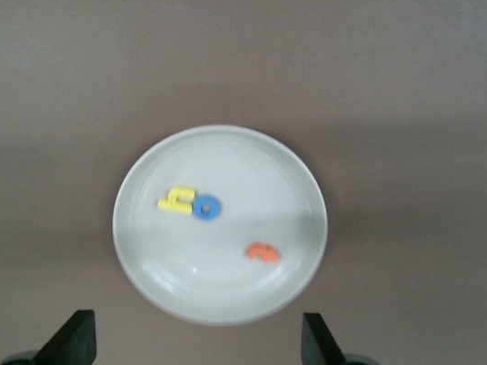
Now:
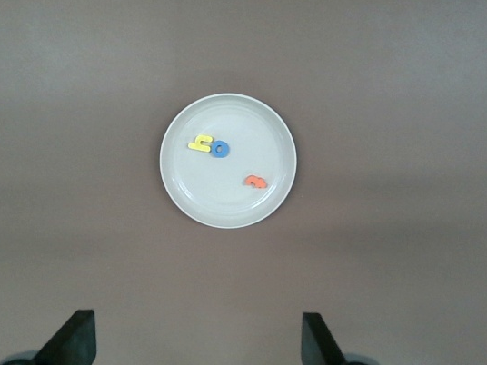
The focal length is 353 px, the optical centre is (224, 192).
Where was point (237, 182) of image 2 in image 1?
[236, 254]
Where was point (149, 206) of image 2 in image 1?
[105, 290]
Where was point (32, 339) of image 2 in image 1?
out of view
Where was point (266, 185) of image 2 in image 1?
[281, 256]
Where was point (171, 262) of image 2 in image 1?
[143, 363]
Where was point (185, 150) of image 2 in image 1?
[154, 210]
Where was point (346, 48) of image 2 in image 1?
[406, 43]
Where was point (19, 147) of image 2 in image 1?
out of view
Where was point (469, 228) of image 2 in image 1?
out of view
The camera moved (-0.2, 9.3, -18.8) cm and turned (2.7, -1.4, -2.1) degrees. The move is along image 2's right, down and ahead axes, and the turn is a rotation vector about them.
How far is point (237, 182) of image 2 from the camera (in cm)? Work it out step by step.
In image 1: (236, 254)
Lens distortion: small
With the camera's turn undone = (236, 254) rotated by (-2.7, 1.4, 2.1) degrees = (242, 272)
Disparity in y = 272 − 182 = 90 px
Pixels from centre = 272 − 192 = 80 px
Depth = (focal length × move down − pixels from centre × move ahead) / disparity = (353 × 9.3 − 80 × (-18.8)) / 90 = (3282.9 − (-1504)) / 90 = 4786.9 / 90 = 53.2 cm
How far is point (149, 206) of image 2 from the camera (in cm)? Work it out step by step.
In image 1: (105, 290)
Lens distortion: small
With the camera's turn undone = (105, 290) rotated by (-2.7, 1.4, 2.1) degrees = (109, 303)
Disparity in y = 303 − 206 = 97 px
Pixels from centre = 303 − 192 = 111 px
Depth = (focal length × move down − pixels from centre × move ahead) / disparity = (353 × 9.3 − 111 × (-18.8)) / 97 = (3282.9 − (-2086.8)) / 97 = 5369.7 / 97 = 55.4 cm
